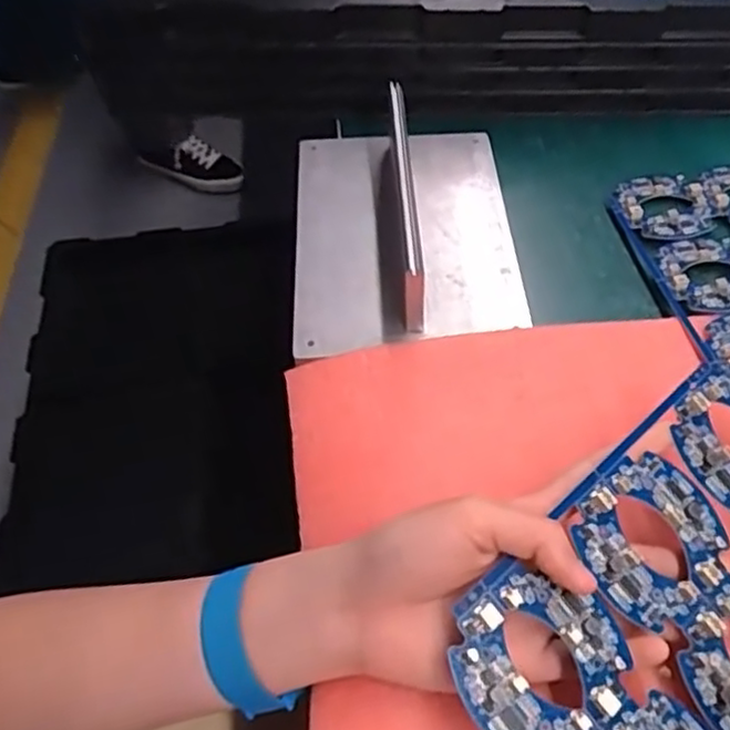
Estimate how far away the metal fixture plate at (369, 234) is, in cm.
46.8
